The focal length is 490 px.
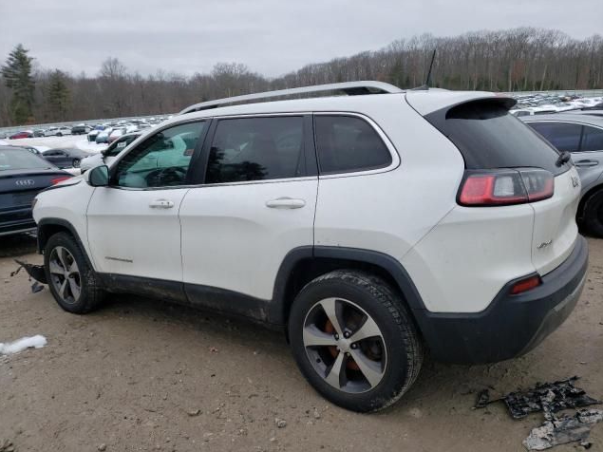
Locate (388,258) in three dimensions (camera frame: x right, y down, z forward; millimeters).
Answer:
(435, 163, 2417)

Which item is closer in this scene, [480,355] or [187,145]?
[480,355]

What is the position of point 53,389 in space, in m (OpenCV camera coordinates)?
(-1.60, 1.06, 3.14)

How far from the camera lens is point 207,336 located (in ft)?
12.5

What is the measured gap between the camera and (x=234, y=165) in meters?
3.14

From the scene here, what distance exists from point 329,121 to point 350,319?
114cm

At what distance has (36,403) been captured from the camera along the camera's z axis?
3007mm

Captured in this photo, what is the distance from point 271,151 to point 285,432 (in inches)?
64.1

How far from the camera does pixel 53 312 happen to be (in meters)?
4.44

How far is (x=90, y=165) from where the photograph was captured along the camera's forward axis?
12929mm

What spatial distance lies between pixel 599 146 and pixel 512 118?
439 cm

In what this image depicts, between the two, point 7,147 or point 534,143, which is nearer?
point 534,143

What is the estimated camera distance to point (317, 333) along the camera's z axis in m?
2.79

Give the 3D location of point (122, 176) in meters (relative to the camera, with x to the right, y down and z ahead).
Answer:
(-1.40, -0.39, 3.80)

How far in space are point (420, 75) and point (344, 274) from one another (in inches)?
2325

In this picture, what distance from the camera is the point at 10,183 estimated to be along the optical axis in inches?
249

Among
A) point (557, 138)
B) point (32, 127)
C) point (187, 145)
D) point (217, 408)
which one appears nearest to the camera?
point (217, 408)

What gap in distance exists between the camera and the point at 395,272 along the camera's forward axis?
241 centimetres

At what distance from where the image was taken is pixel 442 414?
275 centimetres

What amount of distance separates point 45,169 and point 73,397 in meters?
5.01

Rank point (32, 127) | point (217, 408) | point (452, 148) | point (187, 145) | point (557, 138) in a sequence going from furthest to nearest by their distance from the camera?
point (32, 127)
point (557, 138)
point (187, 145)
point (217, 408)
point (452, 148)

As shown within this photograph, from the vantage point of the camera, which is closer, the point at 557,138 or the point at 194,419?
the point at 194,419

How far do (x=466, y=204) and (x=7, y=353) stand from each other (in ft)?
11.4
